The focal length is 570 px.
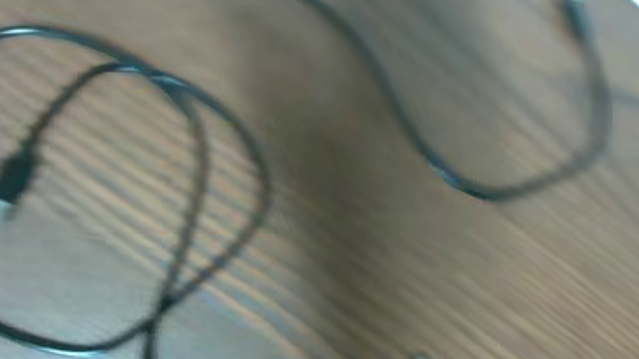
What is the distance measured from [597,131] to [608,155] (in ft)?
0.063

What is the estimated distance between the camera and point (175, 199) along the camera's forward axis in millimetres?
322

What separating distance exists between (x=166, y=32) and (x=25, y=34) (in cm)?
7.0

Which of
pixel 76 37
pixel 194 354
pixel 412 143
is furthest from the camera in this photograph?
pixel 412 143

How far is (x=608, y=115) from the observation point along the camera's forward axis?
392mm

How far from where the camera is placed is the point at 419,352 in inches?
12.99

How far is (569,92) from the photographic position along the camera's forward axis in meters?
0.389

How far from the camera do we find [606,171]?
38.3 cm

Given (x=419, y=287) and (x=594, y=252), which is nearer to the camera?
(x=419, y=287)

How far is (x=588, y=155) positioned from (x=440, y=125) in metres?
0.113

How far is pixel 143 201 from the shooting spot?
0.318m

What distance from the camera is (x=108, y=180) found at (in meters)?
0.317

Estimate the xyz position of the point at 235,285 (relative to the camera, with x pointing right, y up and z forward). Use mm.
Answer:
(-45, -59, 318)

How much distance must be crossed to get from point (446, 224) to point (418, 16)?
137 millimetres

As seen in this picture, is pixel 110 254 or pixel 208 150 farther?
pixel 208 150

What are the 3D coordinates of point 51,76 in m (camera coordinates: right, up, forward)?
(-0.139, 0.053, 0.323)

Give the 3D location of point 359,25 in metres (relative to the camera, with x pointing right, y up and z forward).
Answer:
(0.027, 0.096, 0.366)

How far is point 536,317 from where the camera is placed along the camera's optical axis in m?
0.350

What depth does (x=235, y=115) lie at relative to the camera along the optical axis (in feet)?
1.109

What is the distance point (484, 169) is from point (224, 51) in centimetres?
17.6

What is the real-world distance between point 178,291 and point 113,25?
0.150 m

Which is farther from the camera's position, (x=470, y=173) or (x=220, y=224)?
(x=470, y=173)

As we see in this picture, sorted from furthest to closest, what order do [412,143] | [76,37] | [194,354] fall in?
[412,143], [76,37], [194,354]
